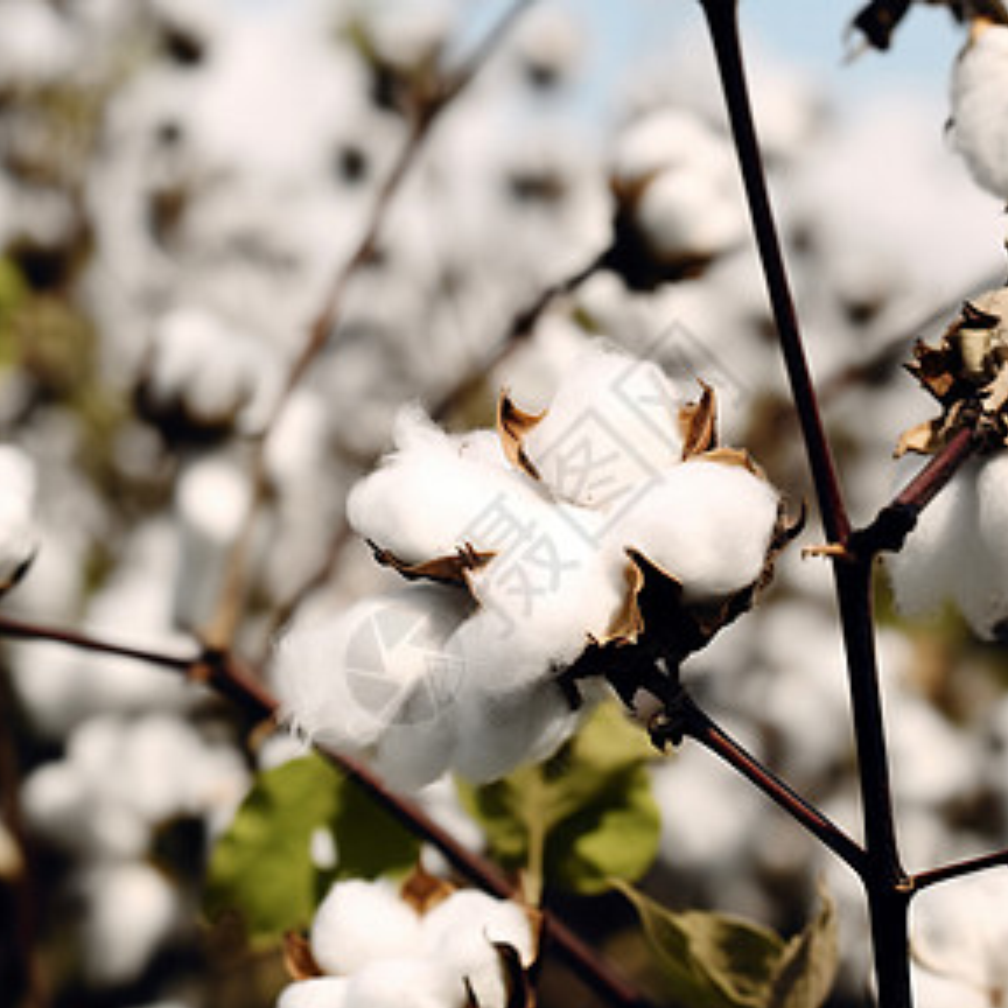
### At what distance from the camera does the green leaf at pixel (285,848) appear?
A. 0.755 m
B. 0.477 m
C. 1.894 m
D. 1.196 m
B.

